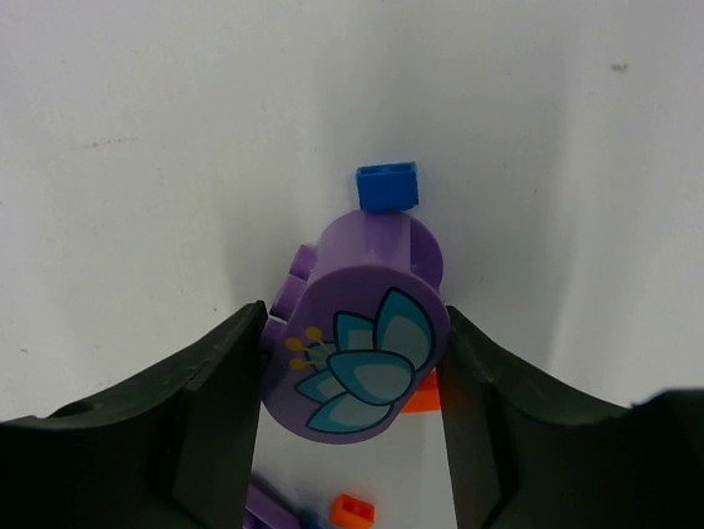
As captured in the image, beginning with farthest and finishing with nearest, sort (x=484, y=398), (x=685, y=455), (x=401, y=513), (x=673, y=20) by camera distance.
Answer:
(x=401, y=513), (x=673, y=20), (x=484, y=398), (x=685, y=455)

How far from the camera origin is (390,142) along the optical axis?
130mm

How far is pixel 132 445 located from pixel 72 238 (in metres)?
0.11

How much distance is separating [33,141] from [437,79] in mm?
114

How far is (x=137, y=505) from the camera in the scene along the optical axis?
68 millimetres

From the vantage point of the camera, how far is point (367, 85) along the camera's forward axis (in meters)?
0.12

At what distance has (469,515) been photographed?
0.332ft

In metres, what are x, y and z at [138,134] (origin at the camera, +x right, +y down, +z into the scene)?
(-0.059, -0.036, 0.136)

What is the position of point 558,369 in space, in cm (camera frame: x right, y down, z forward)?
(6.9, 3.5, 16.0)

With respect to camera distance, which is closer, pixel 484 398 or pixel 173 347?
pixel 484 398

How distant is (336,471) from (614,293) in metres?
0.12

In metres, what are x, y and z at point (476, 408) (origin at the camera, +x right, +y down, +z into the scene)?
(0.023, 0.027, 0.091)

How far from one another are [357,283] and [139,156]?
0.08 meters

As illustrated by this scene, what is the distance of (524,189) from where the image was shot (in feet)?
0.43

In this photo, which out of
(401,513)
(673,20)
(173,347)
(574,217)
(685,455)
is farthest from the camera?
(401,513)

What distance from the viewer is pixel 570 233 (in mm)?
136

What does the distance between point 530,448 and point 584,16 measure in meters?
0.10

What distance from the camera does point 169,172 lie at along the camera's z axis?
141 mm

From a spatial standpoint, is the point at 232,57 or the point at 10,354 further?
the point at 10,354

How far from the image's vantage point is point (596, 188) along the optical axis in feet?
0.42

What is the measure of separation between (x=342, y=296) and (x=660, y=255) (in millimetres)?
95

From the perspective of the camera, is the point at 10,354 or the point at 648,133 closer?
the point at 648,133

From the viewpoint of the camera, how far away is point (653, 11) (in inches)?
4.24
